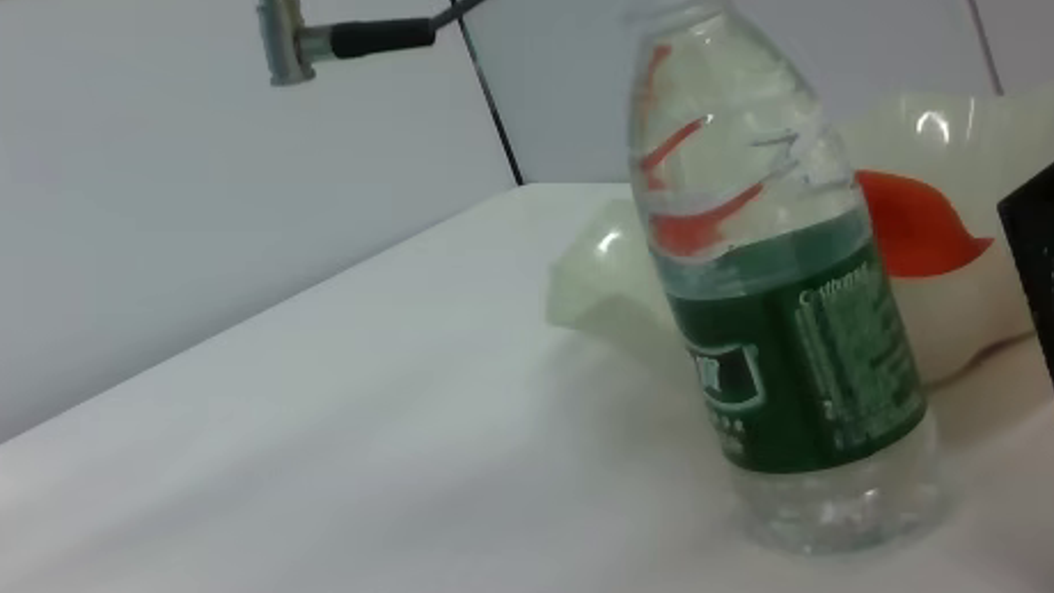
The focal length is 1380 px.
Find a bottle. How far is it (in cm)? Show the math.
Position in the image: (750, 202)
Opposite edges: (661, 275), (864, 208)
Size in the image = √((864 − 661)² + (275 − 208)²) = 214 px
Actual size ≈ 5.7 cm
Distance = focal length × actual size / size in the image = 1380 × 5.7 / 214 = 36.8 cm
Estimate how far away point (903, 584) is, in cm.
36.4
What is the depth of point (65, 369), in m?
0.863
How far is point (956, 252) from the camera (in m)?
0.465
